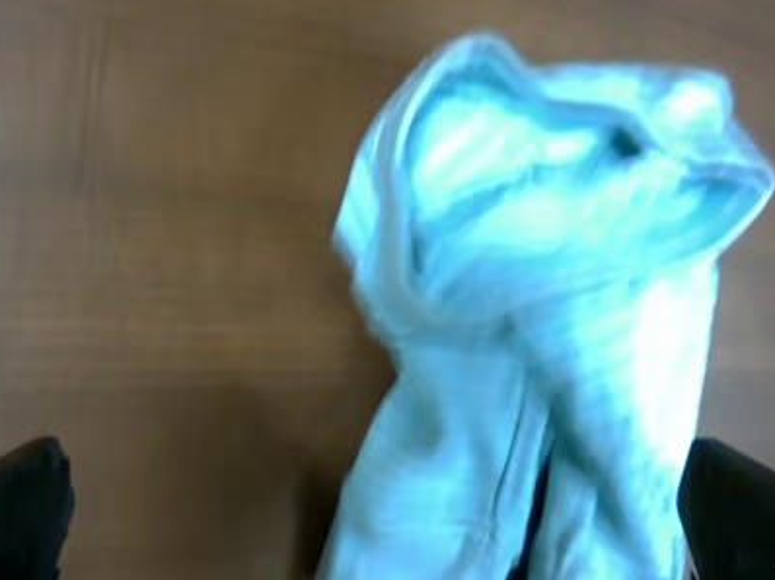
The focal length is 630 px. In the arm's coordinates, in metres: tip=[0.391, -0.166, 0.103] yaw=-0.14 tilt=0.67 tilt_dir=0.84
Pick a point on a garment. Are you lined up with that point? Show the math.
Garment: at (559, 187)
Going straight down, the gripper lands at: (231, 379)
Error right in the picture ≈ 0.124 m
Error up in the picture ≈ 0.070 m
Picture right, in the arm's axes = (cos(yaw), sin(yaw)) = (cos(-0.14), sin(-0.14)) = (0.990, -0.140)
Picture up, in the arm's axes = (-sin(yaw), cos(yaw)) = (0.140, 0.990)
Move = error right * picture right + error up * picture up = 0.124 * (0.990, -0.140) + 0.070 * (0.140, 0.990) = (0.133, 0.052) m
Goal = tip + move = (0.391, -0.166) + (0.133, 0.052) = (0.524, -0.114) m
Distance to move = sqrt(0.133^2 + 0.052^2) = 0.143 m
Lined up (within 0.02 m)? 0.143 >= 0.02, so no
